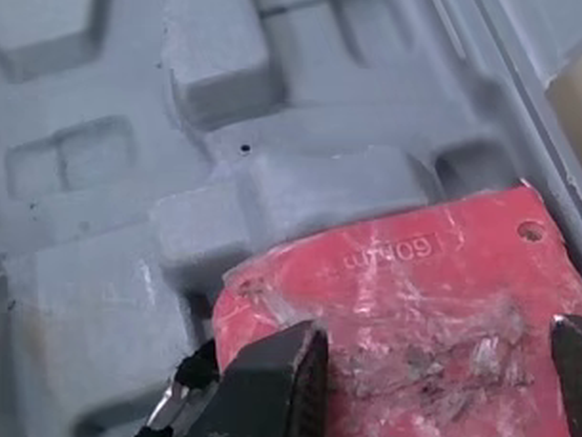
Depth-wise, which is further back, the pink tape measure at (x=422, y=399) or point (x=271, y=262)?
When the pink tape measure at (x=422, y=399) and point (x=271, y=262) are compared by camera distance, the farther is point (x=271, y=262).
Point (x=350, y=336) closer than 5 cm to the lens? Yes or no?
no
Identify the one closer to the camera: point (x=245, y=306) or point (x=155, y=207).
Weighing point (x=245, y=306) against point (x=155, y=207) for camera distance, the nearer is point (x=245, y=306).
Is point (x=374, y=317) more distant from the camera than 5.5 cm? Yes or no?
yes
distance from camera to point (x=577, y=29)? (Unit: cm)
The estimated depth of point (x=577, y=29) from the camera is 13.1 cm.
